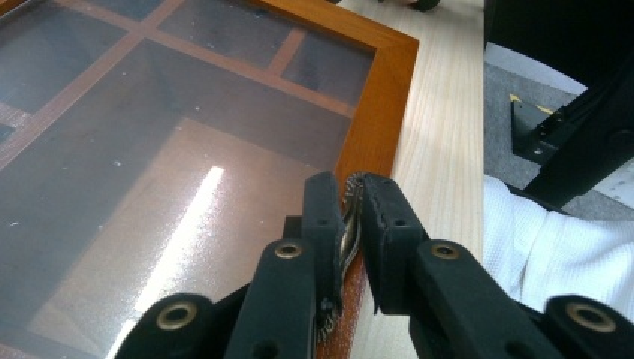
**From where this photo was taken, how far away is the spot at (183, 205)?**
About 6.5 inches.

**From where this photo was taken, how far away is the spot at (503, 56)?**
About 63.6 inches.

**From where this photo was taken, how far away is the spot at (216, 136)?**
About 7.3 inches.

